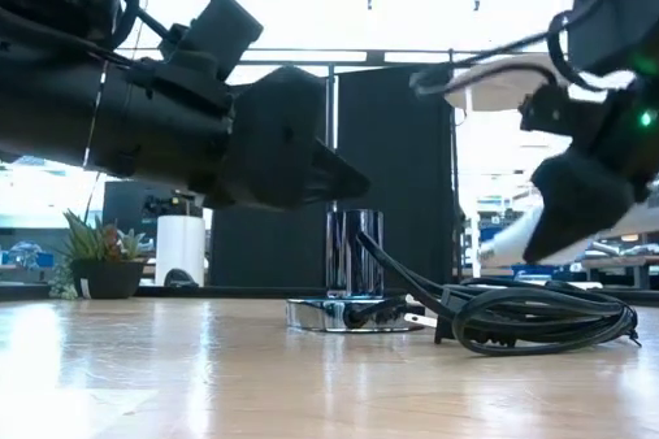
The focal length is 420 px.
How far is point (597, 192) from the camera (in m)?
0.27
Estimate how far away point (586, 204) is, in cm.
27.2
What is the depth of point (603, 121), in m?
0.31
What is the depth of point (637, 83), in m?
0.30
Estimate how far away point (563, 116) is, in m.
0.32
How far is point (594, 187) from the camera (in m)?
0.27
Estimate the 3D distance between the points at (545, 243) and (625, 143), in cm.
9.1
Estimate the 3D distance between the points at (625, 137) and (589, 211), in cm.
7.7
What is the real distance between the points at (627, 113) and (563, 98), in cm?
4.3
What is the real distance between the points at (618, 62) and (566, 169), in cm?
7.0
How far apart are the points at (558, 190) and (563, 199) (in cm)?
0.7
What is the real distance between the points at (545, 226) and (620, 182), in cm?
7.4
